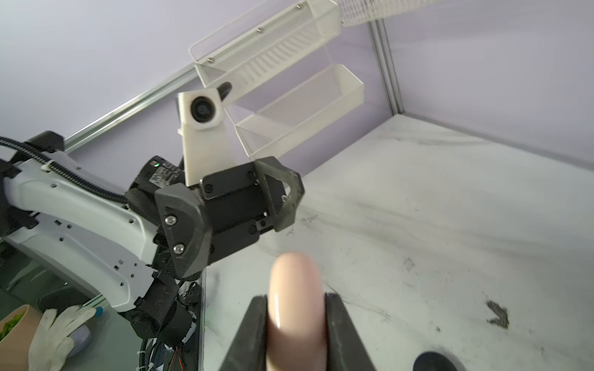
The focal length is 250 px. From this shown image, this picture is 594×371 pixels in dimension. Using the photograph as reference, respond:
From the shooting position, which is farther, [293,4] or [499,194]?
[293,4]

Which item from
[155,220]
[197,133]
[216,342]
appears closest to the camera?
[197,133]

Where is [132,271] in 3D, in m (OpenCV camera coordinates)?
(-0.280, 0.135, 0.425)

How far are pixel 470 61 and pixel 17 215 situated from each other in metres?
0.795

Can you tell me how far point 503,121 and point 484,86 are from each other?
78mm

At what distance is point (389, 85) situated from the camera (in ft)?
2.520

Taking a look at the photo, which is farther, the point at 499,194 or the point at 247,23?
the point at 247,23

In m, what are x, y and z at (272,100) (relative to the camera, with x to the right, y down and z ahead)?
(-0.068, -0.227, 0.678)

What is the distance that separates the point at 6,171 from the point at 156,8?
1.416ft

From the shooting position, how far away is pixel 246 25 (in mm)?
589

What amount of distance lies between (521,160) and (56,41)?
0.966m

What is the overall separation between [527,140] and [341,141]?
0.442 metres

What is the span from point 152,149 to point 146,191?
17.19 inches

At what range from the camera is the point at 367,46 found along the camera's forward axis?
28.04 inches

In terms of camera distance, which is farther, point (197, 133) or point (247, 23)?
point (247, 23)

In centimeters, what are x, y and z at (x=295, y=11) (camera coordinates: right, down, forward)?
(-0.3, -41.2, 59.1)

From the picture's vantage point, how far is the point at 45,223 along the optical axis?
0.340 metres

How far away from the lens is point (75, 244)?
1.205 feet

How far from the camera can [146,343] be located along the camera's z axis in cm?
55.1

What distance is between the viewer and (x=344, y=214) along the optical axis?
569 millimetres

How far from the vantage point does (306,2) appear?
0.587 meters

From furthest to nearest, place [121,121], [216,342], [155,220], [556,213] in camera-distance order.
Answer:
[121,121], [216,342], [556,213], [155,220]

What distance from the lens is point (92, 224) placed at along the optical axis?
0.988 feet
